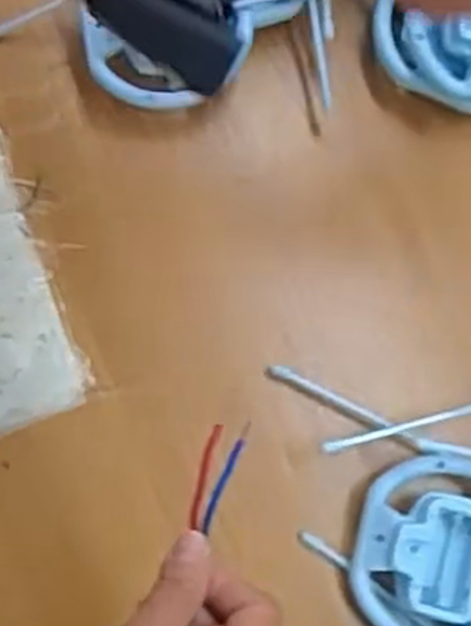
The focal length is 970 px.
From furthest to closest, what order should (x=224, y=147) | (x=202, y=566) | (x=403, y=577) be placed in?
(x=224, y=147)
(x=403, y=577)
(x=202, y=566)

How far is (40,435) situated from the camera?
0.539m

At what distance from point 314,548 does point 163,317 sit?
15.5 cm

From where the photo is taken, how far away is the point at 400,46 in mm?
599

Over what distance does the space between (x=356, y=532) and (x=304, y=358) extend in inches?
4.03

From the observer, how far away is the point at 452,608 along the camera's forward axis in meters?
0.514

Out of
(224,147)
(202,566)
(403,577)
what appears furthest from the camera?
(224,147)

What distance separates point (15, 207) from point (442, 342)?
0.271m

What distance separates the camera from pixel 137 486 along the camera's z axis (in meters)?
0.540

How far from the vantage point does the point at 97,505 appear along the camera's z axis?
53.5 centimetres

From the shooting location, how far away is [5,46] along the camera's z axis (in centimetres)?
58.5

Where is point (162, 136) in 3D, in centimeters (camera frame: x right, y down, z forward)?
(-4.5, -10.9, 59.1)

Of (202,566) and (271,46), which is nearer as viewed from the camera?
(202,566)

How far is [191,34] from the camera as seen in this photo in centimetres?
41.2

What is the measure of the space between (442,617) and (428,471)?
0.076 m

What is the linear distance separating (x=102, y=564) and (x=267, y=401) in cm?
13.1

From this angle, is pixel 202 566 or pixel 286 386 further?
pixel 286 386

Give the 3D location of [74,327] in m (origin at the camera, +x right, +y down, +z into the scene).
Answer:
(-0.093, 0.008, 0.551)

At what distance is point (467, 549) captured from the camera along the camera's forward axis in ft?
1.697

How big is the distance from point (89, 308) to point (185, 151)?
117mm

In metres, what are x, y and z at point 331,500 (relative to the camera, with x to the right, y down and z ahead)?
(0.053, 0.106, 0.556)

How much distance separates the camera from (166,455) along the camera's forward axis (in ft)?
1.795

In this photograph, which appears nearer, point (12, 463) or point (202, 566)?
point (202, 566)
